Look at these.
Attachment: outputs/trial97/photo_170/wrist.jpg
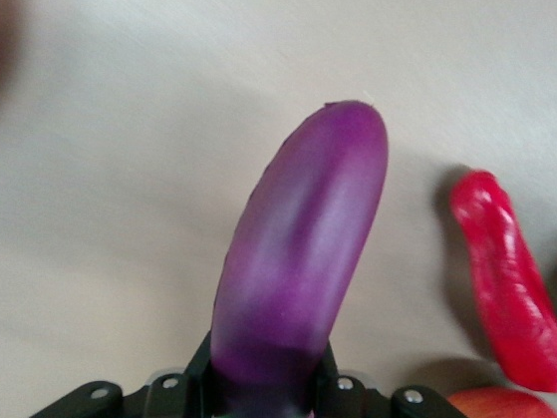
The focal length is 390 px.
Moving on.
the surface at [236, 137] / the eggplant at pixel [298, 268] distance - 13.1 centimetres
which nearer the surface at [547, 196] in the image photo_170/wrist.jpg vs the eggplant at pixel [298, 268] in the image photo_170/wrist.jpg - the eggplant at pixel [298, 268] in the image photo_170/wrist.jpg
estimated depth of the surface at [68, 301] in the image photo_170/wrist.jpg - 26.2 centimetres
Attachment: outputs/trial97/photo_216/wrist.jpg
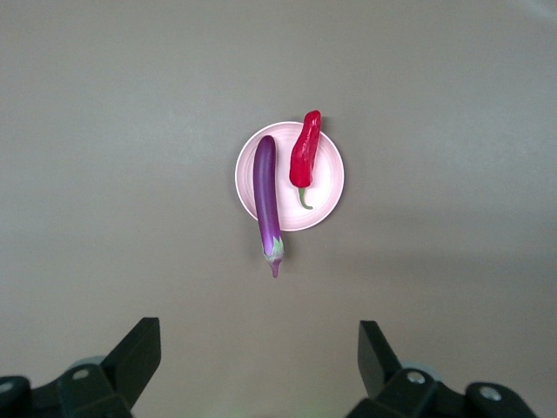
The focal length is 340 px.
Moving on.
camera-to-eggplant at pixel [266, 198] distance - 59.5 centimetres
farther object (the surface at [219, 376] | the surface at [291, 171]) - the surface at [219, 376]
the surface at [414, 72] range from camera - 60.3 centimetres
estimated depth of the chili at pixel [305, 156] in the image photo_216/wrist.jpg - 58.2 centimetres
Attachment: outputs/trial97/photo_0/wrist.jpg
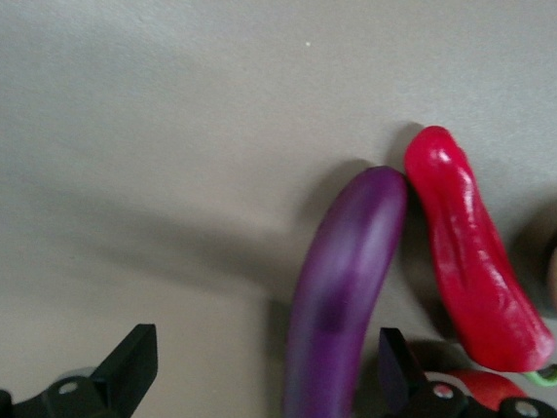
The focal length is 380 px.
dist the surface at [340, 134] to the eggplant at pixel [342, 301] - 8.1 centimetres
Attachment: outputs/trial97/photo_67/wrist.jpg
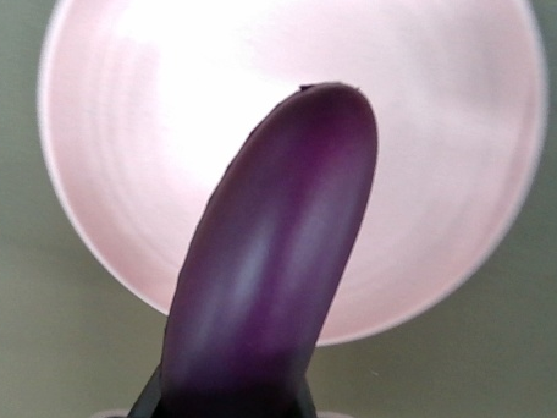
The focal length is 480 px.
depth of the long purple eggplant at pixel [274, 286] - 10.0 centimetres
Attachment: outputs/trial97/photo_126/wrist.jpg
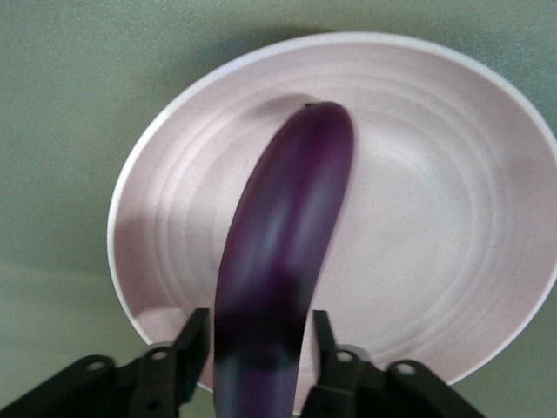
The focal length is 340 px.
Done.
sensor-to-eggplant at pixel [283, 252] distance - 11.8 centimetres
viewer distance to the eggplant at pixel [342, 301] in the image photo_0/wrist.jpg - 17.0 centimetres
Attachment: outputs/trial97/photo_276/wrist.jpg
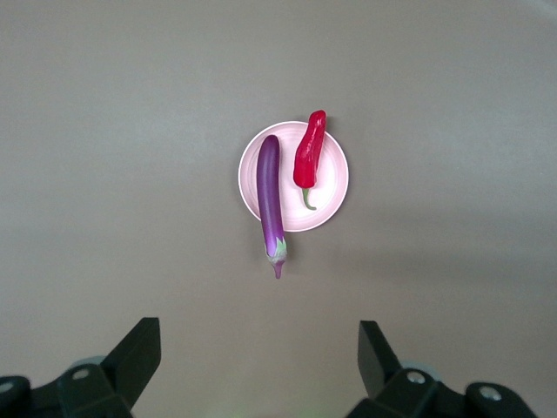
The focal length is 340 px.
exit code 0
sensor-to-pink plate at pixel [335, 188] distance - 61.8 centimetres
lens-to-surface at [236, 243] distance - 65.9 centimetres
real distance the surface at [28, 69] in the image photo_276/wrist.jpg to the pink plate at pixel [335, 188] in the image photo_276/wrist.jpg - 62.2 centimetres
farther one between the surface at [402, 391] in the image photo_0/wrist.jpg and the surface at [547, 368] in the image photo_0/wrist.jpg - the surface at [547, 368] in the image photo_0/wrist.jpg
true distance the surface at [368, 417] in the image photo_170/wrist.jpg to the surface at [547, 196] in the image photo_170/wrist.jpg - 17.6 centimetres
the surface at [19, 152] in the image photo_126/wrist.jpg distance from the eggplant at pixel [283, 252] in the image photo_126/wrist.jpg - 13.0 centimetres
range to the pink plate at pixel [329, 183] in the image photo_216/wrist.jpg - 62.5 centimetres
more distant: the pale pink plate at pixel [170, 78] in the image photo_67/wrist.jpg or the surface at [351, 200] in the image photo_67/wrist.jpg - the pale pink plate at pixel [170, 78] in the image photo_67/wrist.jpg
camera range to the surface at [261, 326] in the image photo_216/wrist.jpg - 68.2 centimetres
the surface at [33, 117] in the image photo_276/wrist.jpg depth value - 64.9 centimetres
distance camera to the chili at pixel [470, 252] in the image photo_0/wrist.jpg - 17.1 centimetres
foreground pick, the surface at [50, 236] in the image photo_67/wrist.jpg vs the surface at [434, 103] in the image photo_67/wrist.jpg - the surface at [434, 103] in the image photo_67/wrist.jpg
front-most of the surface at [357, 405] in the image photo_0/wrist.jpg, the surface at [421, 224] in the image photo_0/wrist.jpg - the surface at [421, 224] in the image photo_0/wrist.jpg
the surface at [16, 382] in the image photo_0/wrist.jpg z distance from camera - 22.9 centimetres
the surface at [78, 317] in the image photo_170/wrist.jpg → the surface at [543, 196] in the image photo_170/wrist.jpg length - 30.1 centimetres
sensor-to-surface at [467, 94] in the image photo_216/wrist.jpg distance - 60.3 centimetres
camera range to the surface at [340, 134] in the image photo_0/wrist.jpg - 18.8 centimetres
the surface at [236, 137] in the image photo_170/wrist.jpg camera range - 22.0 centimetres
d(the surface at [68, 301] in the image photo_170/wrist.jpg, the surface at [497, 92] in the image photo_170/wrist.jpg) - 29.2 centimetres
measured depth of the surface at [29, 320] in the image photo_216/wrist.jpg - 71.1 centimetres
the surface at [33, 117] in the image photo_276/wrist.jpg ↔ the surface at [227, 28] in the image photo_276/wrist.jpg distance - 41.4 centimetres
